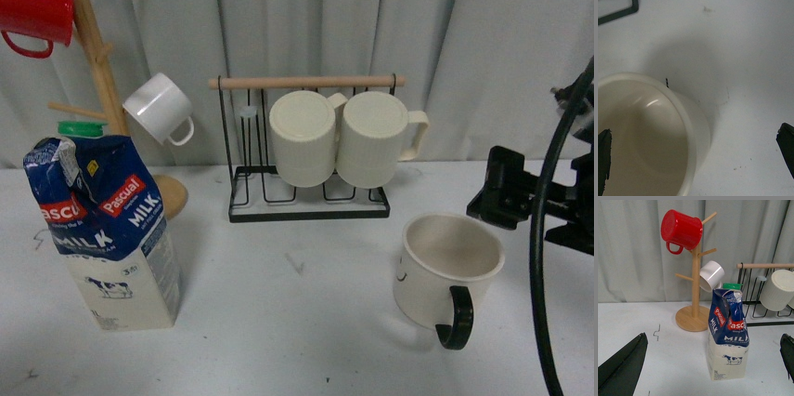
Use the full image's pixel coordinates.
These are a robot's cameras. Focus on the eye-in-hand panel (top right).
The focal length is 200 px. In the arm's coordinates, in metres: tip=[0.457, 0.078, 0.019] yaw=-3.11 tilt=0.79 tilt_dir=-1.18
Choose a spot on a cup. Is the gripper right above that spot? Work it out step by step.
Cup: pixel (634, 138)
Where the gripper would land: (693, 130)
Error right in the image ≈ -0.083 m
Error up in the image ≈ -0.012 m
Image right, in the arm's axes = (cos(yaw), sin(yaw)) = (cos(-3.11), sin(-3.11)) = (-1.000, -0.032)
Image up, in the arm's axes = (-sin(yaw), cos(yaw)) = (0.032, -1.000)
Move = error right × image right + error up × image up = -0.083 × (-1.000, -0.032) + (-0.012) × (0.032, -1.000) = (0.083, 0.015) m
Goal = tip + move = (0.457, 0.078) + (0.083, 0.015) = (0.540, 0.093) m
Length of the move = √(0.083² + 0.015²) = 0.084 m
Lined up (within 0.02 m)? 0.084 ≥ 0.02, so no
